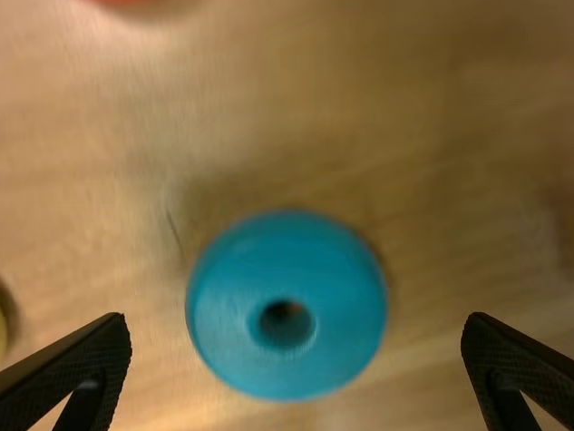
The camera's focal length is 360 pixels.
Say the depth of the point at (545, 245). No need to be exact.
12 cm
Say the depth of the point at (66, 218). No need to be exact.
12 cm
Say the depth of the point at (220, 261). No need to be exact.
10 cm
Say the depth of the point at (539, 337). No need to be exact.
13 cm
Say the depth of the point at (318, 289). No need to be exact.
10 cm
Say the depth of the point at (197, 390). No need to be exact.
14 cm
